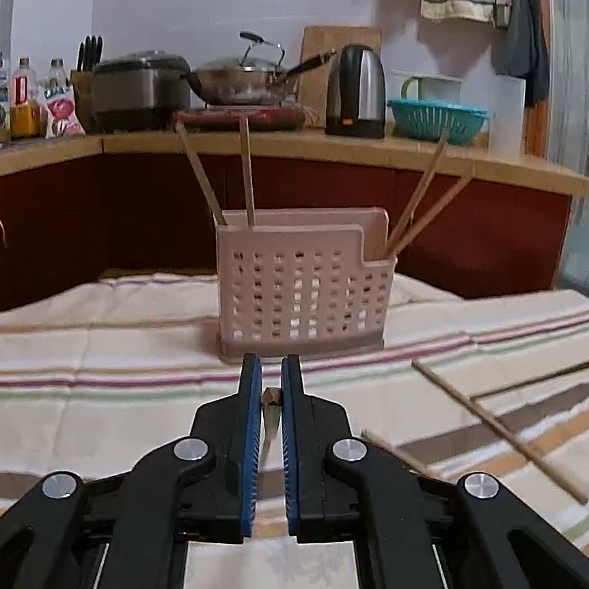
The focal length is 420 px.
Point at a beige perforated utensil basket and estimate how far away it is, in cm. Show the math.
Position in the image: (307, 277)
Edge pixels: (219, 285), (392, 280)
Span in pixels = sqrt((392 - 219)**2 + (285 - 280)**2) = 173 px
Physical span ~ 17.7 cm
Distance from the camera = focal length * physical span / span in pixels = 420 * 17.7 / 173 = 43.0 cm
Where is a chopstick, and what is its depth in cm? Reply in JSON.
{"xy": [474, 407], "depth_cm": 35.0}
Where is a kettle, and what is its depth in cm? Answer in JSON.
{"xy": [352, 108], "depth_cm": 90.7}
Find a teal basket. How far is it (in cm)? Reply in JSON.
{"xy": [421, 120], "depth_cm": 99.9}
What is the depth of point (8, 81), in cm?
107.0
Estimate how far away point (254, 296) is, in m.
0.404
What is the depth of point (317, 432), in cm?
8.5
